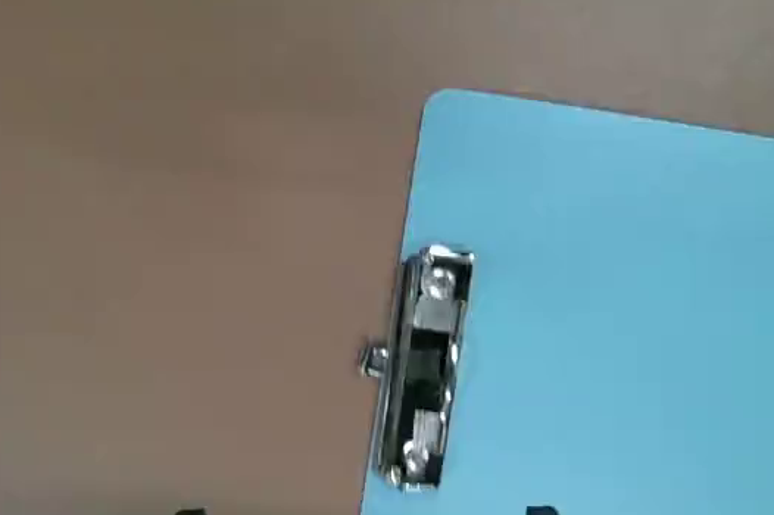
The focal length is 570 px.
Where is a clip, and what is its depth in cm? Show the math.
Pixel: (423, 367)
Edge pixels: (390, 482), (428, 245)
Span in the image = √((428 - 390)² + (482 - 245)²) = 240 px
Real span ≈ 9.5 cm
Distance from the camera = focal length · real span / span in the image = 570 · 9.5 / 240 = 22.6 cm
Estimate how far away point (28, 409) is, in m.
0.23
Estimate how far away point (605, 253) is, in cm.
22.3
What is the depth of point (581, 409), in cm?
23.0
